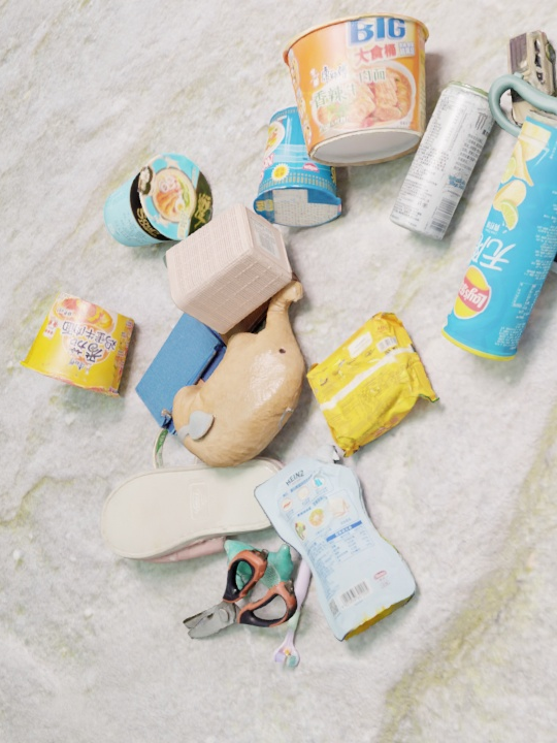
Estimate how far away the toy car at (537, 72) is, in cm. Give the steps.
Endpoints: (518, 34), (520, 122)
Actual size ≈ 8.3 cm
Apparent size = √((520 − 518)² + (122 − 34)²) = 88 px
Focal length ≈ 950 px
Distance = focal length × actual size / apparent size = 950 × 8.3 / 88 = 89.6 cm
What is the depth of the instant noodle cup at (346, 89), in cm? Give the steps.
Endpoints: (354, 17), (354, 166)
Actual size ≈ 15.2 cm
Apparent size = 166 − 17 = 149 px
Distance = focal length × actual size / apparent size = 950 × 15.2 / 149 = 96.9 cm
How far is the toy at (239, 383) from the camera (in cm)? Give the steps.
Endpoints: (303, 290), (179, 438)
Actual size ≈ 21.7 cm
Apparent size = √((303 − 179)² + (438 − 290)²) = 193 px
Distance = focal length × actual size / apparent size = 950 × 21.7 / 193 = 106.8 cm
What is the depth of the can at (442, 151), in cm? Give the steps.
Endpoints: (476, 87), (414, 232)
Actual size ≈ 15.5 cm
Apparent size = √((476 − 414)² + (232 − 87)²) = 158 px
Distance = focal length × actual size / apparent size = 950 × 15.5 / 158 = 93.2 cm
